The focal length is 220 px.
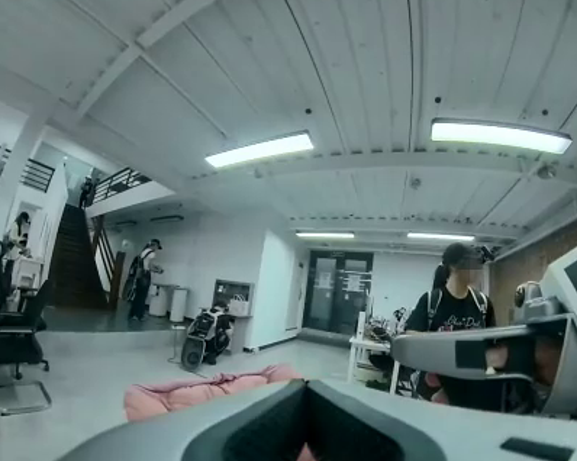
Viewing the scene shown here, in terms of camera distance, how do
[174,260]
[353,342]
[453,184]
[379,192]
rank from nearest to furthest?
[353,342], [453,184], [379,192], [174,260]

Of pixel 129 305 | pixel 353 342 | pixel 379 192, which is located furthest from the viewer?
pixel 129 305

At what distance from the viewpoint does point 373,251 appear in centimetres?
514.9

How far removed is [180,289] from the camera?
4.26m

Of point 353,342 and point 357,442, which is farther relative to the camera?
point 353,342

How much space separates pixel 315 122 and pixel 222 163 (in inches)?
41.69

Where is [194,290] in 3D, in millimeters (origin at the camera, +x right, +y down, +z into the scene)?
(-1992, 1213, 4326)

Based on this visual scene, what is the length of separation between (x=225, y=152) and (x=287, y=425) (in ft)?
7.88

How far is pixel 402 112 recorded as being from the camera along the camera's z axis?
6.013ft

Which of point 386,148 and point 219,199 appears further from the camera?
point 219,199

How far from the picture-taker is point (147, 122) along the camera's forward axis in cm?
233.3

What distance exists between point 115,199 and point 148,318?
3.04 m

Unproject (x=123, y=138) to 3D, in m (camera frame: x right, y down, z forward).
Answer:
(-2.200, -1.322, 2.582)

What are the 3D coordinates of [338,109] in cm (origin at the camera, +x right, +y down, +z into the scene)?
(45.3, -116.4, 198.7)

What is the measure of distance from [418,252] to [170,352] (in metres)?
5.57

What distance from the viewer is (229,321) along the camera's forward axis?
9.968 ft

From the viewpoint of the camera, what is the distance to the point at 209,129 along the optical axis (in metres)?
2.47

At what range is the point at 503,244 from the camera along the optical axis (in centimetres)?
359.2

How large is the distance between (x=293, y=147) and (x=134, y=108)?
1.85 m

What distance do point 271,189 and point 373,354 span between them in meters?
3.02

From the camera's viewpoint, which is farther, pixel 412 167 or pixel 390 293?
pixel 390 293

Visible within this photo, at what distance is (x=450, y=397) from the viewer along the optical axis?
0.358 ft

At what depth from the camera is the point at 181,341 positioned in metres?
3.35
